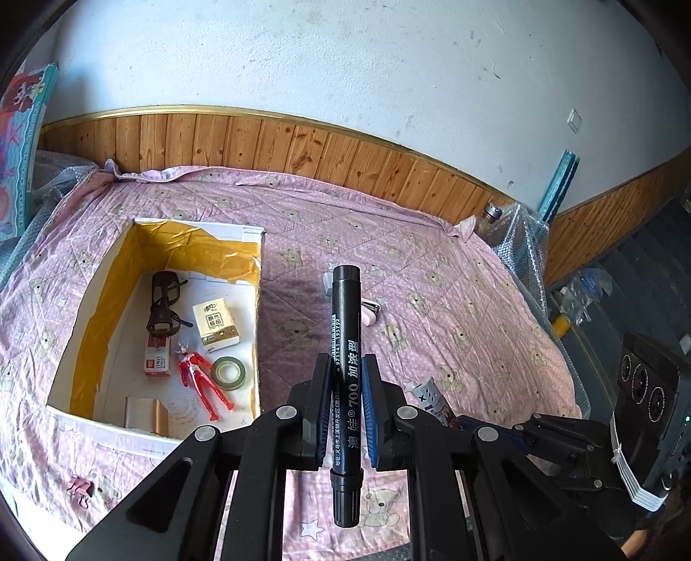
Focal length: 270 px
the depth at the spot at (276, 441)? 6.6 centimeters
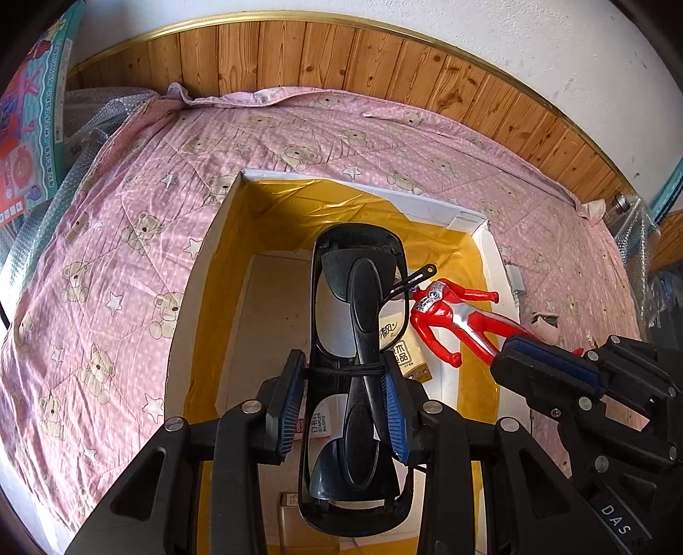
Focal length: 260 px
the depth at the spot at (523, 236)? 40.5 centimeters
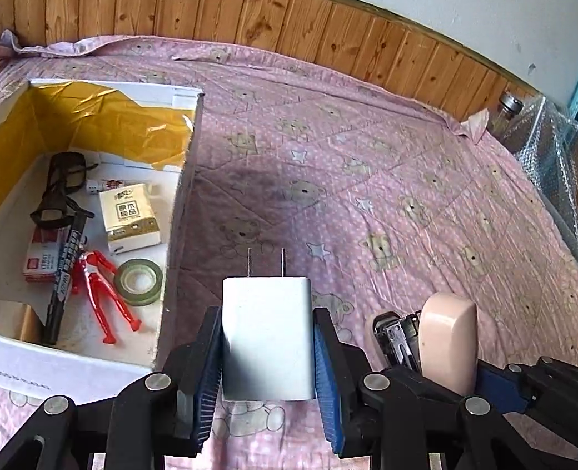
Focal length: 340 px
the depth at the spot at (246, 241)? 37.8 centimeters
